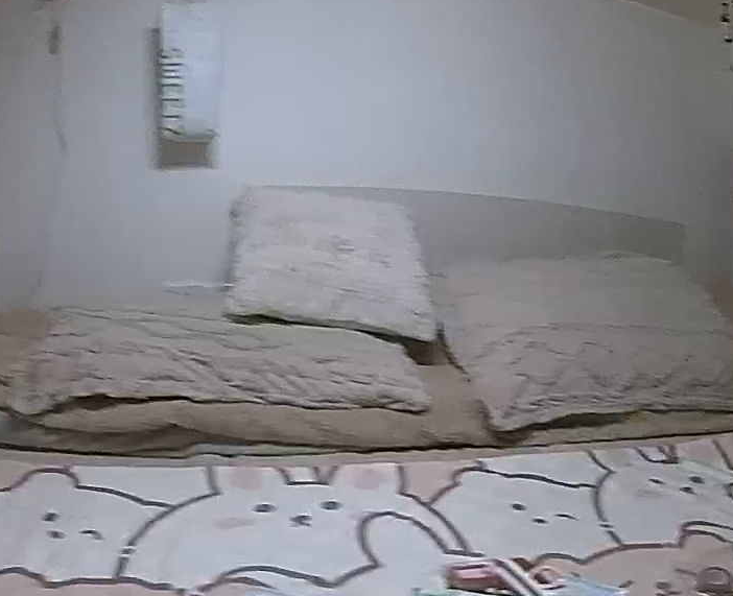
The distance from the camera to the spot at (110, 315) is 100 centimetres.
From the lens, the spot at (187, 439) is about 91 centimetres away.
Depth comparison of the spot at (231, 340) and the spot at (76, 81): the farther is the spot at (76, 81).
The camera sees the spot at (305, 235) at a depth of 119 centimetres.
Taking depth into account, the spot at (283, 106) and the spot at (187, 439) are 77 centimetres apart.
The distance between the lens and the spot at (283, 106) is 134 centimetres.
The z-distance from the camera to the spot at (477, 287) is 129 centimetres.
